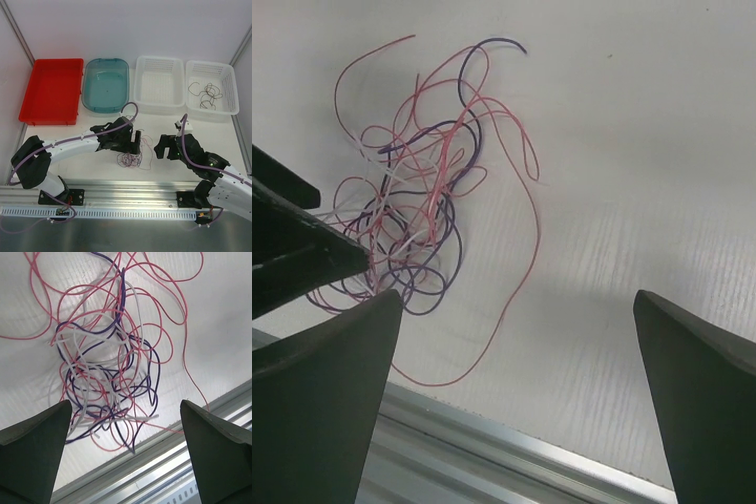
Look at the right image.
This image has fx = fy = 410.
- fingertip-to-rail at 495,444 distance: 182 mm
